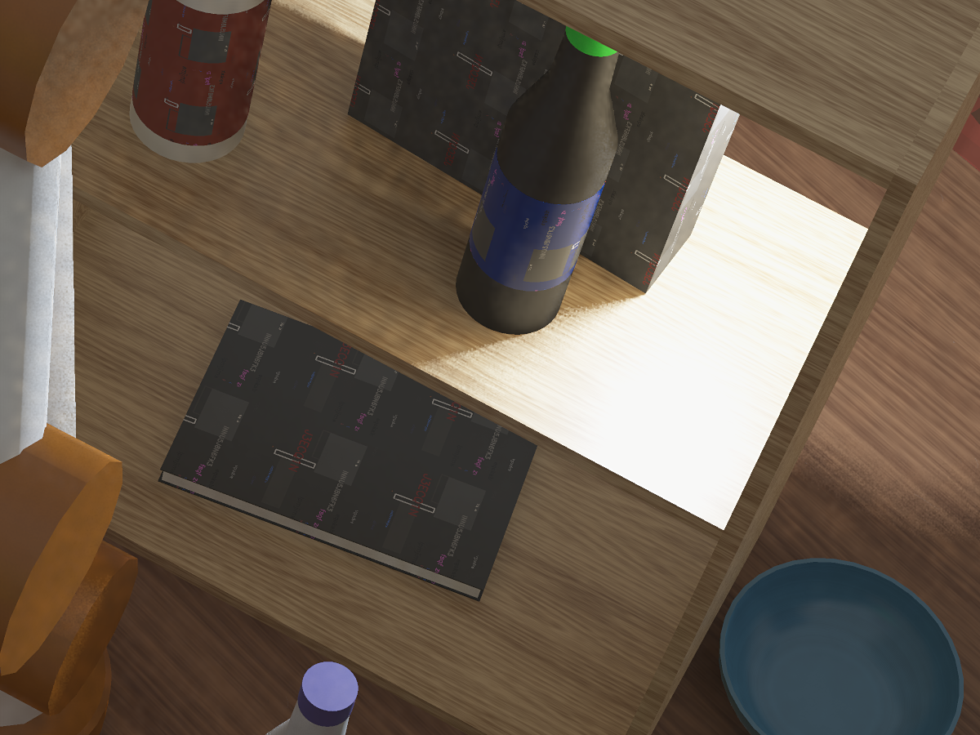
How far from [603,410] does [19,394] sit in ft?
1.62

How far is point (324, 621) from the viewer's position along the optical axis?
187.6 cm

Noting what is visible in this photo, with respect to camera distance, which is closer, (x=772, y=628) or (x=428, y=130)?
(x=428, y=130)

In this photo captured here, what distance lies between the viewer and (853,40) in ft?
4.63

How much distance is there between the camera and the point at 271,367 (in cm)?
196.5

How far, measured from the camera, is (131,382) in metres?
1.95

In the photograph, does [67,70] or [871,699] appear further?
[871,699]

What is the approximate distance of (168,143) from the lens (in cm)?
166.9

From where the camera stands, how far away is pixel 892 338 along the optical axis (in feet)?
6.95

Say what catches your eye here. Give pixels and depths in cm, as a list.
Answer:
- bottle (541,192): 155.7 cm
- bowl (838,655): 194.7 cm

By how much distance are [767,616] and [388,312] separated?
1.381 feet

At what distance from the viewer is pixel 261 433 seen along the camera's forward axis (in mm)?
1933

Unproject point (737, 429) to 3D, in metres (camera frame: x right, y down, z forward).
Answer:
(0.136, 0.034, 1.647)

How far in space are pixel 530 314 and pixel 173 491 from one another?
1.203ft

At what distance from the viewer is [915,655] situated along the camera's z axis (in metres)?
1.94

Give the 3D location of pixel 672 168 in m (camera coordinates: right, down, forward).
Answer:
(0.098, -0.107, 1.610)

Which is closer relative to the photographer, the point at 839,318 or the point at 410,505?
the point at 839,318

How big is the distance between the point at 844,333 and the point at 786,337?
0.721 ft
